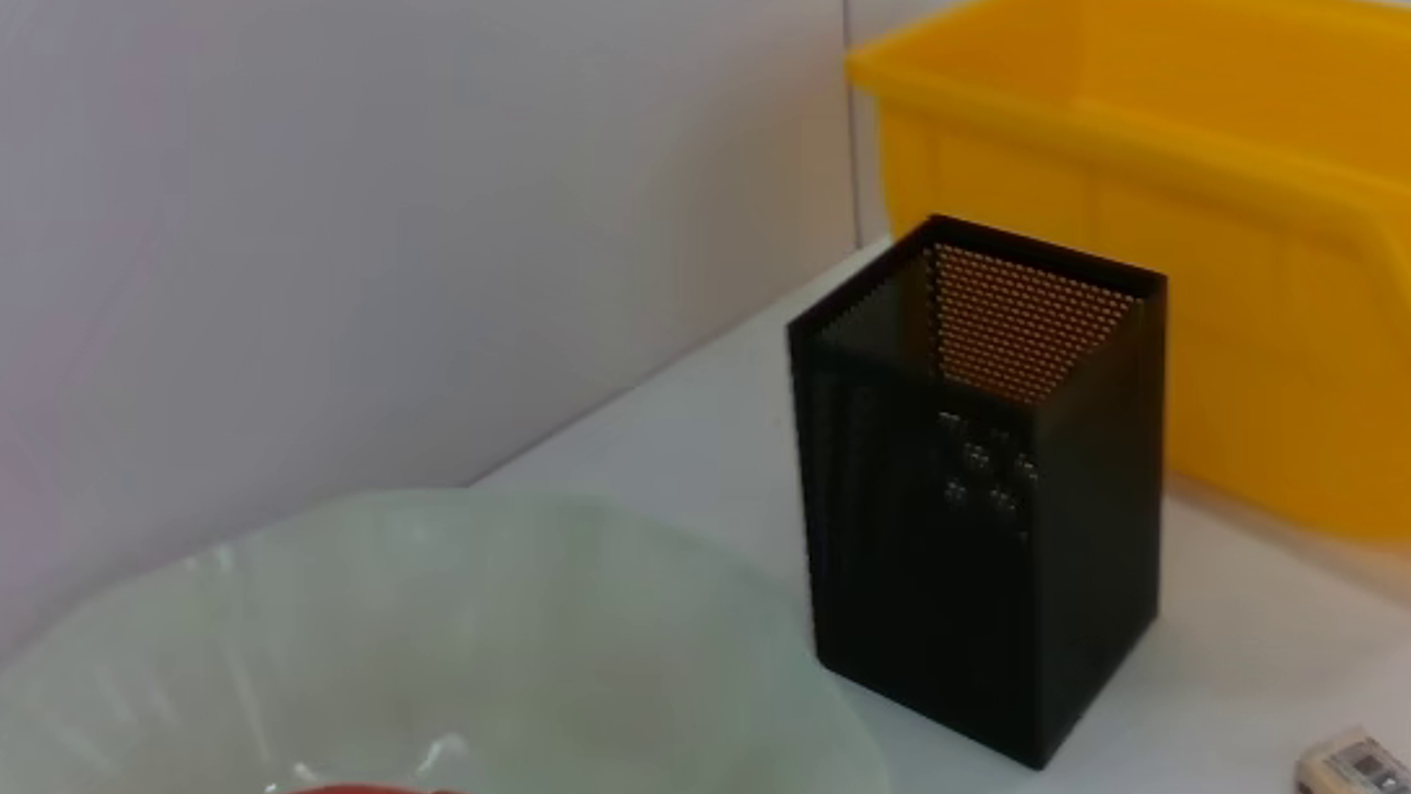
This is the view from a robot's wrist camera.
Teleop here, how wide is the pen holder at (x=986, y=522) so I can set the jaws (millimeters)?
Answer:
~95 mm
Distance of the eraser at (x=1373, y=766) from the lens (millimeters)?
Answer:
~382 mm
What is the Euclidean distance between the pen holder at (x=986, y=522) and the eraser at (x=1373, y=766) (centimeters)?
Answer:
~11.1 cm
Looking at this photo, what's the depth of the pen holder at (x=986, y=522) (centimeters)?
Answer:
~37.4 cm
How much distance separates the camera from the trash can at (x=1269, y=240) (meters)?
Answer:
~0.427 m
